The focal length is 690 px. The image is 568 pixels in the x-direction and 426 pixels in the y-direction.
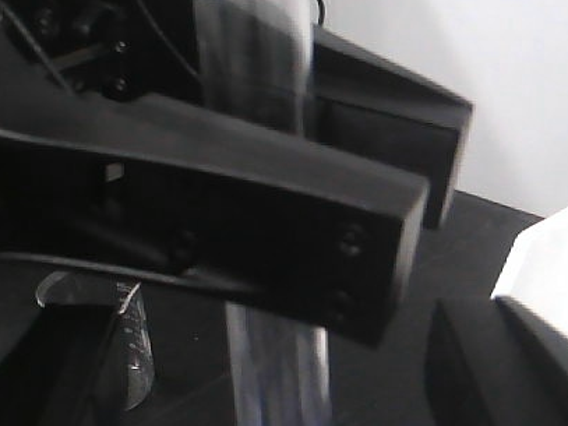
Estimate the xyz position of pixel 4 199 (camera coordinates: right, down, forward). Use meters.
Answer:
(-0.037, -0.002, 0.091)

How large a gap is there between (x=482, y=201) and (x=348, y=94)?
733 millimetres

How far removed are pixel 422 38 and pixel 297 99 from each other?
761mm

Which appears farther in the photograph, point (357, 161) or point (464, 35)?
point (464, 35)

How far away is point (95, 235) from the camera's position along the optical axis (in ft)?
0.305

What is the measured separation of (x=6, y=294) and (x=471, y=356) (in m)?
0.714

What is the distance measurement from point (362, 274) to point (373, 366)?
0.518 m

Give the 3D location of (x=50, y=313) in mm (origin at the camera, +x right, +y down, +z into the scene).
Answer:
(-36, 16, 108)

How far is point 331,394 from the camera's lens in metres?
0.557

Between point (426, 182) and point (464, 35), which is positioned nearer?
point (426, 182)

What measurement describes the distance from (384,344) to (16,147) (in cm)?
55.5

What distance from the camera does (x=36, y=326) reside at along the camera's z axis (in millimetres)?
105

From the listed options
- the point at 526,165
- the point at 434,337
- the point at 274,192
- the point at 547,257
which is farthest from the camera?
the point at 526,165

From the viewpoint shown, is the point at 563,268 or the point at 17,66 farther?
the point at 563,268

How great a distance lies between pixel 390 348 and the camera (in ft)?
1.986

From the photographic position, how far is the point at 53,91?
9.7cm

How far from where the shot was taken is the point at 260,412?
133 millimetres

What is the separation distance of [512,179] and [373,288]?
2.470 ft

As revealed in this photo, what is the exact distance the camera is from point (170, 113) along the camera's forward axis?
95 millimetres

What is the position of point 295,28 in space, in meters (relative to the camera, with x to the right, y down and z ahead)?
(0.002, -0.031, 0.116)

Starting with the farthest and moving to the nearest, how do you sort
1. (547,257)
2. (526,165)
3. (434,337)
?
(526,165), (547,257), (434,337)

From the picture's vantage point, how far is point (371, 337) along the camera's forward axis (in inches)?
3.74

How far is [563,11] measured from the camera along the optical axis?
2.249ft
